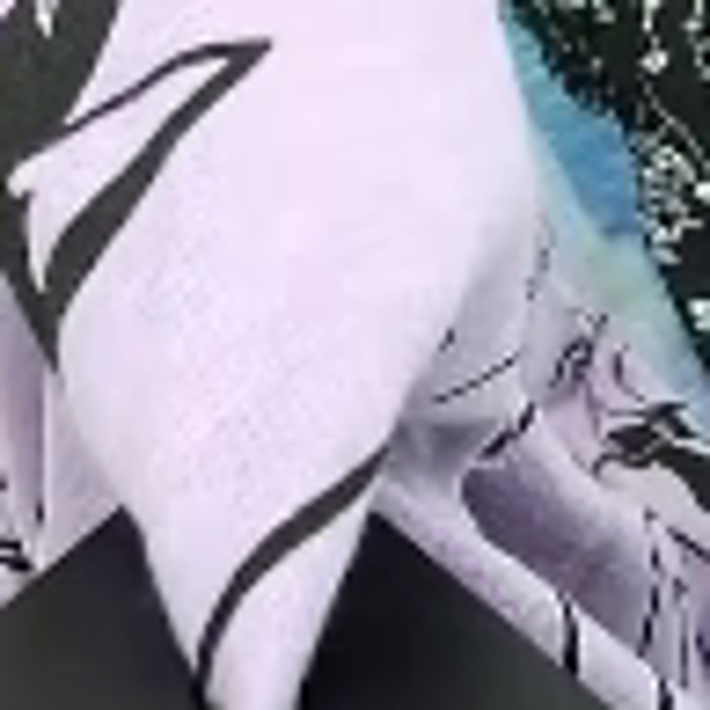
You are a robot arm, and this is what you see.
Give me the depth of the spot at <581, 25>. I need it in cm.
roughly 55.5 cm
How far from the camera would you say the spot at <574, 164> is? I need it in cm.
roughly 59.5 cm
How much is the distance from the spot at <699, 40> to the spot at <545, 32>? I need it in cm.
roughly 6.0 cm
